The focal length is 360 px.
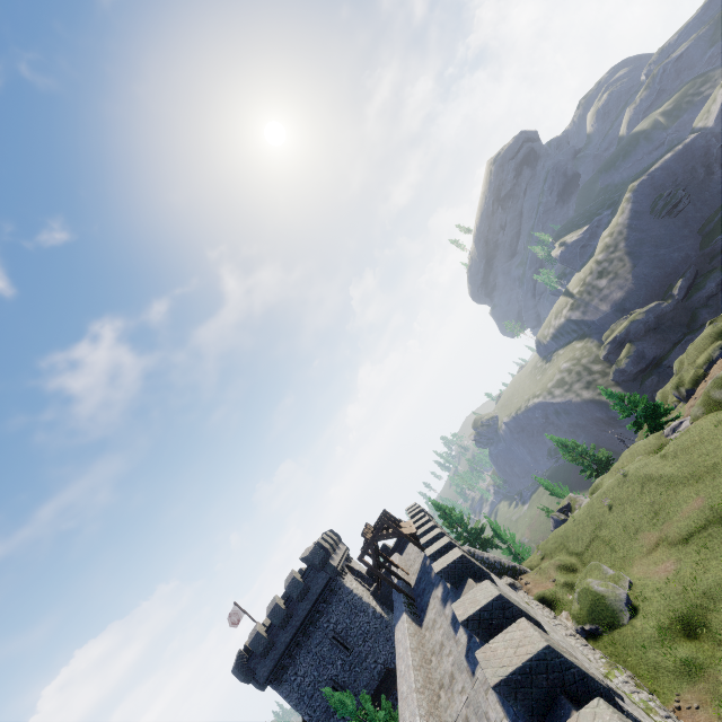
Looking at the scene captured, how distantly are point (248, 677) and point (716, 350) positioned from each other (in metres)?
61.4

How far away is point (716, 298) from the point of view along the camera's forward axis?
235ft

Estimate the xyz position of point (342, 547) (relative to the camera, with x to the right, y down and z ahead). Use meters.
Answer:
(-2.09, 20.99, 40.59)

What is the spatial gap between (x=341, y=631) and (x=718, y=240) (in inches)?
3903

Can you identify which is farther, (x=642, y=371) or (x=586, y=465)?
(x=642, y=371)

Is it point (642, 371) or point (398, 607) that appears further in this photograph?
point (642, 371)

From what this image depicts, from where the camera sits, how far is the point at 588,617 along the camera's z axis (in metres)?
23.2

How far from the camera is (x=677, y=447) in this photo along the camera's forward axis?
28906mm

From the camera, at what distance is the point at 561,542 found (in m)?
35.8

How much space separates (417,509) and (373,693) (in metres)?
14.8

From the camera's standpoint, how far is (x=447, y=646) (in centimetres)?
1454

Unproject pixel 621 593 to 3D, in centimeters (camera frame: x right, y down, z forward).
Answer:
(1606, 1439, 2230)

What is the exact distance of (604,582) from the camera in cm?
2395

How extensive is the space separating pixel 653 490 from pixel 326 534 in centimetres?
3047

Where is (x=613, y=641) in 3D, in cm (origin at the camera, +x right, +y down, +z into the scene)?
(1484, 1650, 2125)

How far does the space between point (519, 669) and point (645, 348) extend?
285 ft

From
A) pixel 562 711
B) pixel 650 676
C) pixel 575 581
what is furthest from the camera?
pixel 575 581

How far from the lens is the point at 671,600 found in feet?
67.1

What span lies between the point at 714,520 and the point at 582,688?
78.5 ft

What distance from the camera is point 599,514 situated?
1296 inches

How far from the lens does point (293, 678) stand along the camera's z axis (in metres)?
30.3

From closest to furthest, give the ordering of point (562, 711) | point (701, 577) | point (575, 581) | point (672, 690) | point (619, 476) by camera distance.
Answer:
point (562, 711)
point (672, 690)
point (701, 577)
point (575, 581)
point (619, 476)

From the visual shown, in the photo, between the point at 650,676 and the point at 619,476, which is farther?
the point at 619,476
